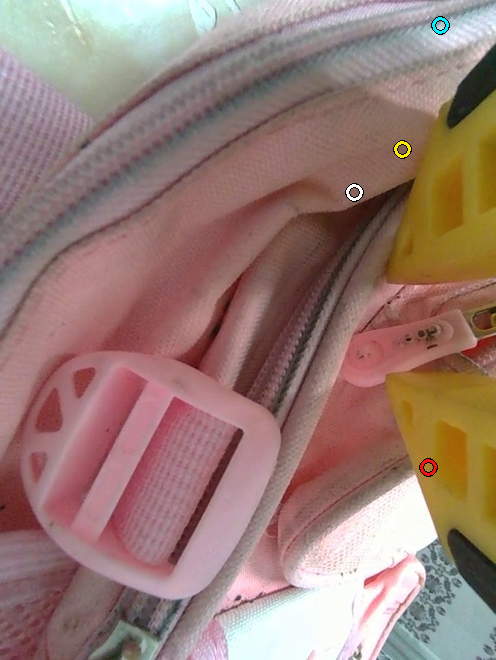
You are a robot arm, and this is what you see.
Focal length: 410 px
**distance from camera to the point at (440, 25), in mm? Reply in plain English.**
The image puts the point at (440, 25) at a depth of 65 mm.

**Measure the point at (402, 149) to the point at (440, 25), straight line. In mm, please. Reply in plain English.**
The estimated distance from the point at (440, 25) to the point at (402, 149) is 19 mm.

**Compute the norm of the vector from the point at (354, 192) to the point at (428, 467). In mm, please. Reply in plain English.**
The vector from the point at (354, 192) to the point at (428, 467) has a length of 52 mm.

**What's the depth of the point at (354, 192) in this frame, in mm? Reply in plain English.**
The z-distance from the camera to the point at (354, 192) is 77 mm.

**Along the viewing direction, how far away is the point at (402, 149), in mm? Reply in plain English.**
The point at (402, 149) is at a depth of 74 mm.

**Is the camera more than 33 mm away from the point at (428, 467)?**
Yes.

